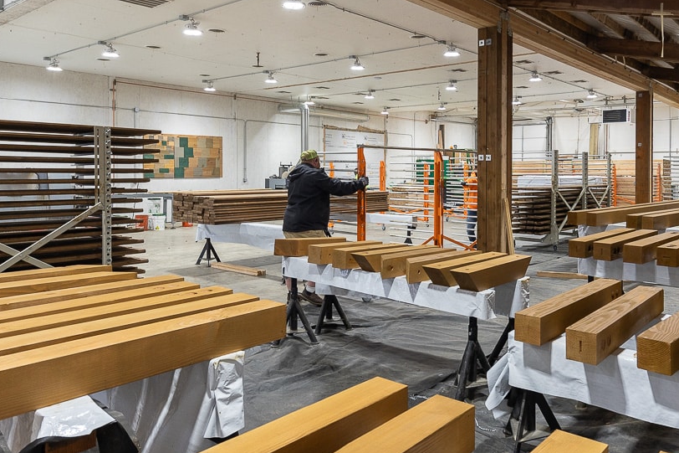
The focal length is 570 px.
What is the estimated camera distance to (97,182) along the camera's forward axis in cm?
468

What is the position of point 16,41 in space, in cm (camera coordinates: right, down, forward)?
(-595, -342, 1119)

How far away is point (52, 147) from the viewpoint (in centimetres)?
448

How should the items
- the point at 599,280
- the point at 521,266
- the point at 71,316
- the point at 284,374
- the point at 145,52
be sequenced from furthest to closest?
the point at 145,52 > the point at 284,374 > the point at 521,266 > the point at 599,280 > the point at 71,316

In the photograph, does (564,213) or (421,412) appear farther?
(564,213)

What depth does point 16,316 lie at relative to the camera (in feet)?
6.49

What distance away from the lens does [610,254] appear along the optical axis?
12.0ft

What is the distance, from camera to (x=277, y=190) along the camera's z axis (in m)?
10.9

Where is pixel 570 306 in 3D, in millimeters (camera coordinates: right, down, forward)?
(1002, 348, 2400)

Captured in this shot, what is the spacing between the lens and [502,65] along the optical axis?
7.90m

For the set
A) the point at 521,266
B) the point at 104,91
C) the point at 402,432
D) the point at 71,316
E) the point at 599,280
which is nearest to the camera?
the point at 402,432

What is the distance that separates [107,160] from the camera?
4.69 metres

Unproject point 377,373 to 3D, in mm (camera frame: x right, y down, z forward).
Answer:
(302, 1145, 4448)

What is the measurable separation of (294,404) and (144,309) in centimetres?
210

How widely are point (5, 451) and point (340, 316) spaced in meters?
3.04

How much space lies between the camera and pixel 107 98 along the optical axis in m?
15.1

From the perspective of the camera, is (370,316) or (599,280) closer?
(599,280)

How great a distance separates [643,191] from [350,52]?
24.6 ft

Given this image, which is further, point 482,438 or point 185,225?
point 185,225

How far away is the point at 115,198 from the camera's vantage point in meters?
4.88

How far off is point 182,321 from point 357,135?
1998 centimetres

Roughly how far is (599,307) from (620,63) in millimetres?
10745

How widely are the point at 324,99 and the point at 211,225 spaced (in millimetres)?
10354
